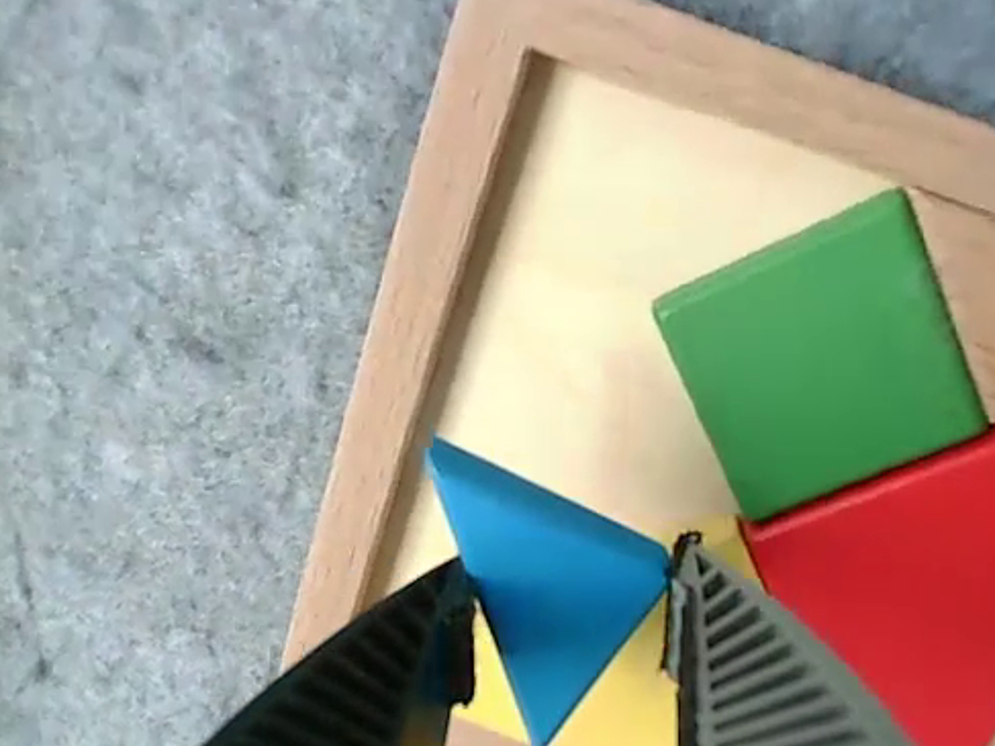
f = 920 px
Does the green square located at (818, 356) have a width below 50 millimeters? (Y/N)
Y
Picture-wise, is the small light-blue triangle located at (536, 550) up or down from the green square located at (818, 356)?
down
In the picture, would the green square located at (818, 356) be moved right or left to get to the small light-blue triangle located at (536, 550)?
left
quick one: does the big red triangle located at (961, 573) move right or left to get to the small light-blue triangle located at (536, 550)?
left
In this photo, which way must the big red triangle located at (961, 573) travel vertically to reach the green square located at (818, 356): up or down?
up
